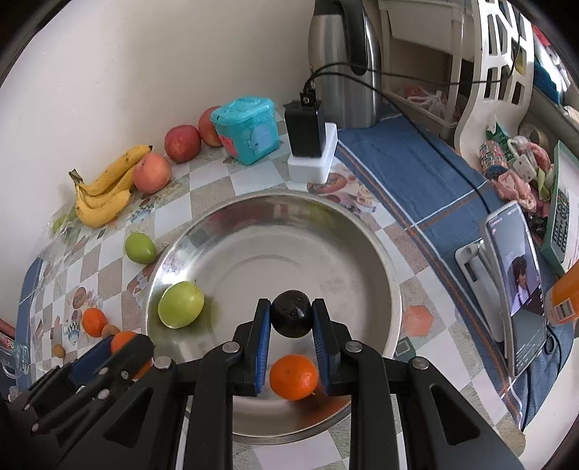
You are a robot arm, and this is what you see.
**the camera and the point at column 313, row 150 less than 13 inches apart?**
Yes.

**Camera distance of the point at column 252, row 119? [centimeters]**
26.2 centimeters.

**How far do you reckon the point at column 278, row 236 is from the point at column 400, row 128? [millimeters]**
315 millimeters.

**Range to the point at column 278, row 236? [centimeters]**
24.0 centimeters.

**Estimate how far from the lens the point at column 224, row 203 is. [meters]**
0.237 meters.

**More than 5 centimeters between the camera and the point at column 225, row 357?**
Yes.

